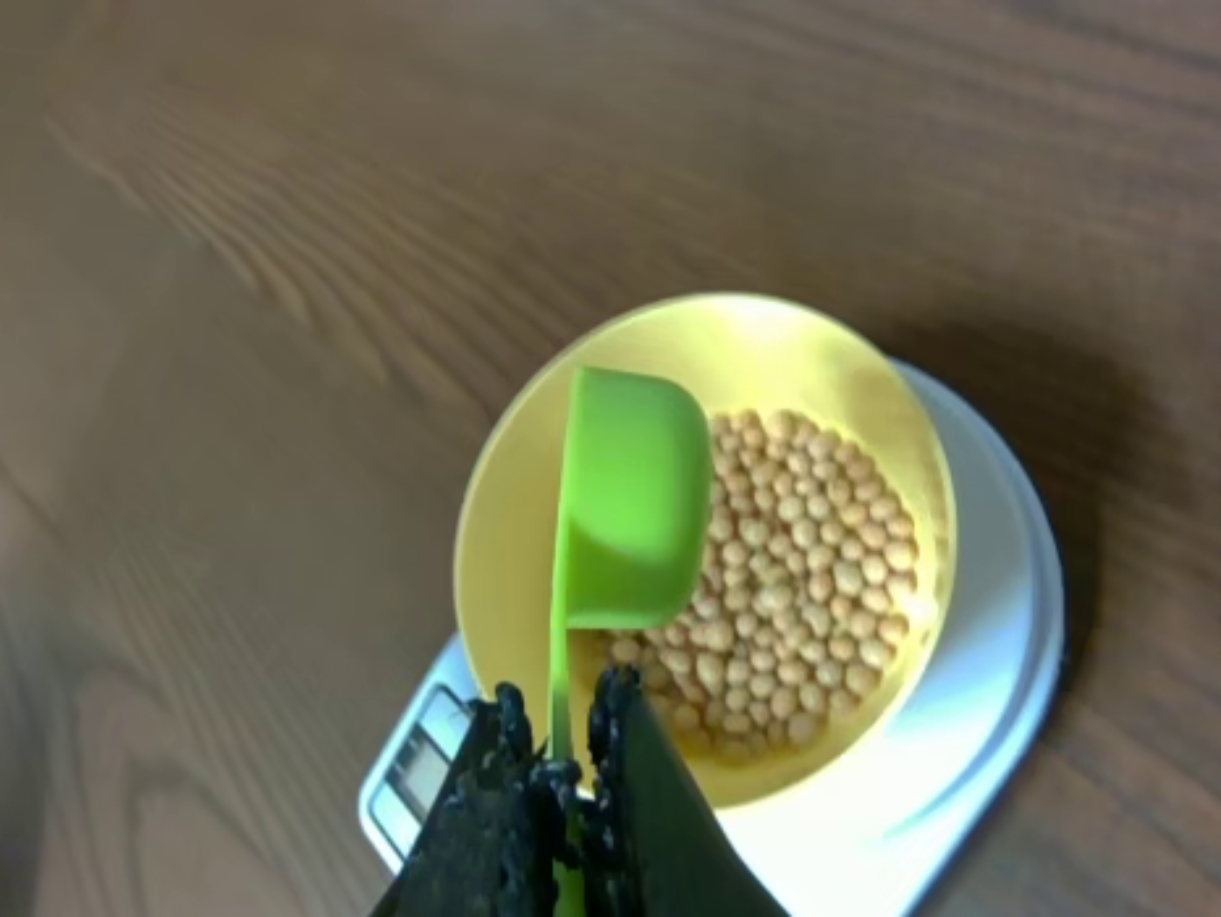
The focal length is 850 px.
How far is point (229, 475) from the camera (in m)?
0.423
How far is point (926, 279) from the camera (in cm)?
26.8
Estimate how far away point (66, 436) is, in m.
0.522
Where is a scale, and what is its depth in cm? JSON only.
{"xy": [847, 842], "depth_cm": 19.9}
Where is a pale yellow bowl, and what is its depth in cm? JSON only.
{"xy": [761, 355], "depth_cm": 21.4}
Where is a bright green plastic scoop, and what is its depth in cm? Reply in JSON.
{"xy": [638, 436], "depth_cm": 12.3}
